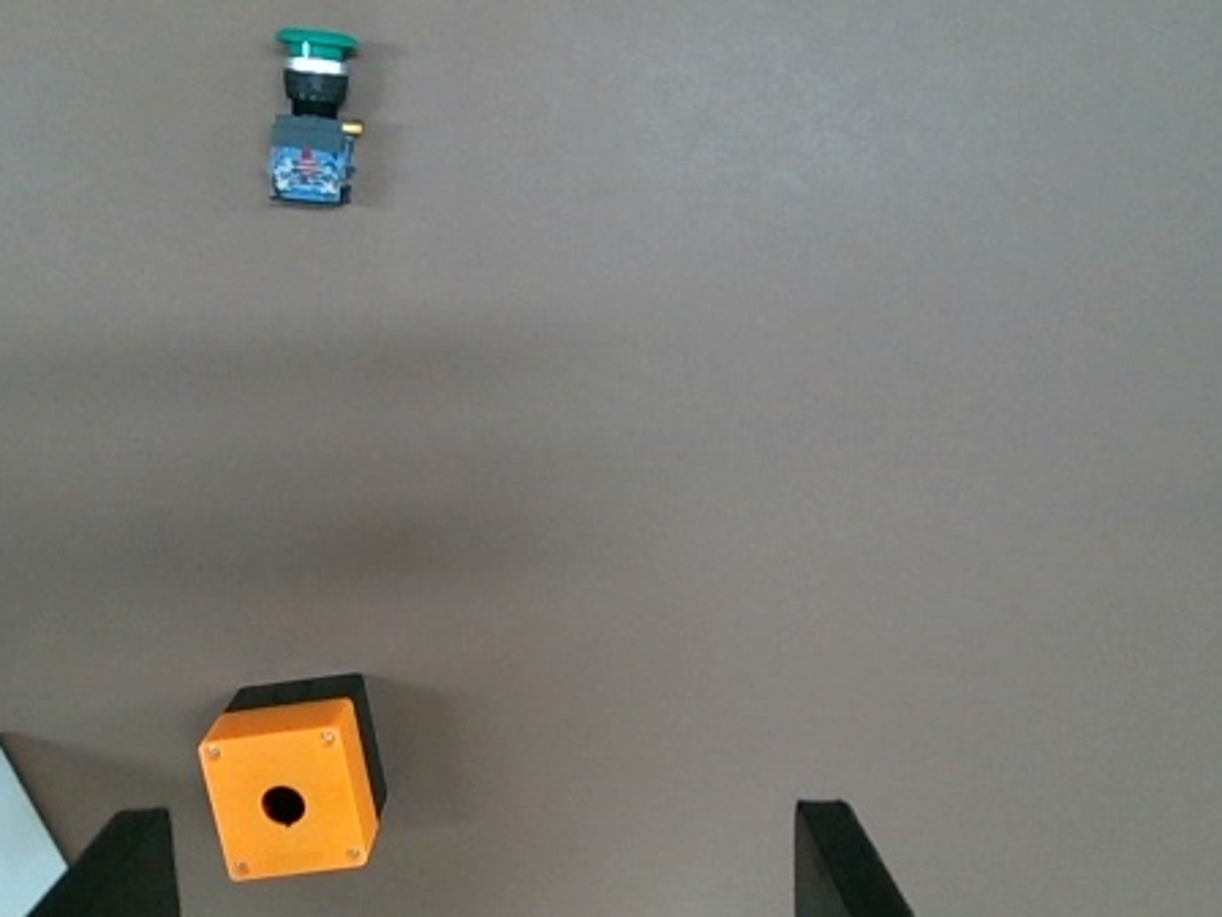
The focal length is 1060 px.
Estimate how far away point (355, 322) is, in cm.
53.4
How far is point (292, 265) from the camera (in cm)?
52.9
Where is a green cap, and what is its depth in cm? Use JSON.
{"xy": [311, 42], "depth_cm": 48.0}
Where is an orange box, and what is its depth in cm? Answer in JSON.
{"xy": [287, 760], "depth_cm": 51.6}
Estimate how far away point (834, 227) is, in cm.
51.9
